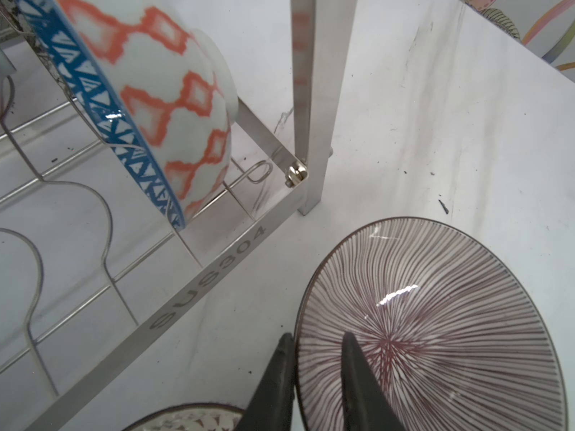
Q1. in the image, relative to the red-white lattice bowl at [172, 93], is the purple radial-striped bowl at [444, 317] left or right?
A1. right

Q2. If the purple radial-striped bowl at [444, 317] were pushed to the red-white lattice bowl at [172, 93], would it move closer to the viewer or farther from the viewer?
A2. closer

Q3. To reach the red-white lattice bowl at [172, 93] in this image, which way should the purple radial-striped bowl at [444, 317] go vertically?
A3. up

